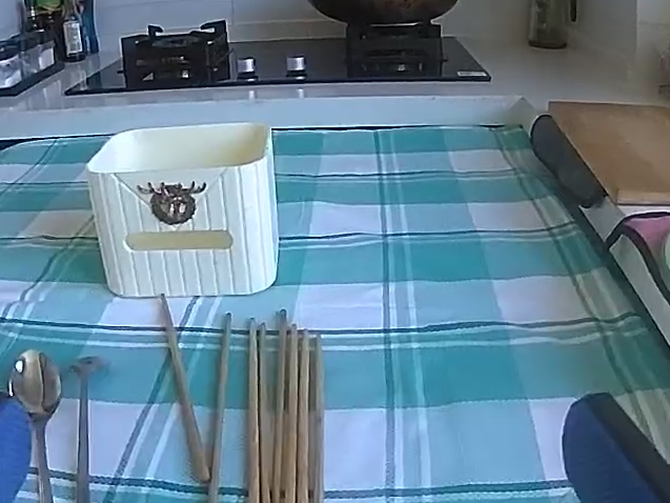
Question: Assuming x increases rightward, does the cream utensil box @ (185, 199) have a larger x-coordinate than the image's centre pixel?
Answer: no

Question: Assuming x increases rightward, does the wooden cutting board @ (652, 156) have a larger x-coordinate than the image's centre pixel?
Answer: yes

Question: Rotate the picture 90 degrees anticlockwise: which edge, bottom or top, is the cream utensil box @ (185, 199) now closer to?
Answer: bottom

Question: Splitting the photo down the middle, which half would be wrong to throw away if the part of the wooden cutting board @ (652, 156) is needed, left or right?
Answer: right

